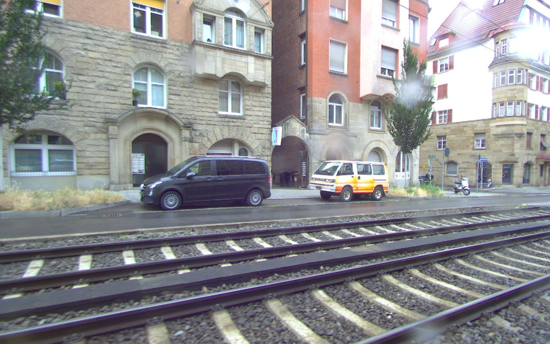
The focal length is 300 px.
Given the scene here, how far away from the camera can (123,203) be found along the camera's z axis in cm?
1116

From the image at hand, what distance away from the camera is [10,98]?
30.9 feet

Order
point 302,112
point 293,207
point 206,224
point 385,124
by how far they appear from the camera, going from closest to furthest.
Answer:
point 206,224 → point 293,207 → point 385,124 → point 302,112

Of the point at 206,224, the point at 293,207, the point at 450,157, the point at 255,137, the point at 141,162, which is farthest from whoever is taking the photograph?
the point at 450,157

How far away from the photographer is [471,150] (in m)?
36.1

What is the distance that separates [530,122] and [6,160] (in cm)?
4657

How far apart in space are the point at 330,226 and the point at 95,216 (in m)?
7.86

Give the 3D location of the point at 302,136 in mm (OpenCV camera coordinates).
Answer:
(1697, -2154, 18886)

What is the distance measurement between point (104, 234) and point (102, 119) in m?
4.88

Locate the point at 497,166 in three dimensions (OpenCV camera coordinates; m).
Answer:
(25.17, -0.60, 33.87)

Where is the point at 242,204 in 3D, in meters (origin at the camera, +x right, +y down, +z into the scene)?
(-1.27, 1.24, 12.10)

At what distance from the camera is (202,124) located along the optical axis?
15.7 m

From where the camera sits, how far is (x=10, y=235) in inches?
345

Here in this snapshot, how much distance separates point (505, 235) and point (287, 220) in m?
5.67

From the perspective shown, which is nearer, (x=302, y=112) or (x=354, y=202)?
(x=354, y=202)

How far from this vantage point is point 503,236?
766cm

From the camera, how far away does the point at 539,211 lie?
12.9m

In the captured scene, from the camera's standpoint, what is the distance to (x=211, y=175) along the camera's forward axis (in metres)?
11.2

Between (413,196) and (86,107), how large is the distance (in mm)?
16905

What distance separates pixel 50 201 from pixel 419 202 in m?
14.7

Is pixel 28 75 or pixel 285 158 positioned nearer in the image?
pixel 28 75

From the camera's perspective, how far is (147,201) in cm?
1040

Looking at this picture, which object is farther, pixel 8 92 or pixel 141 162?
pixel 141 162
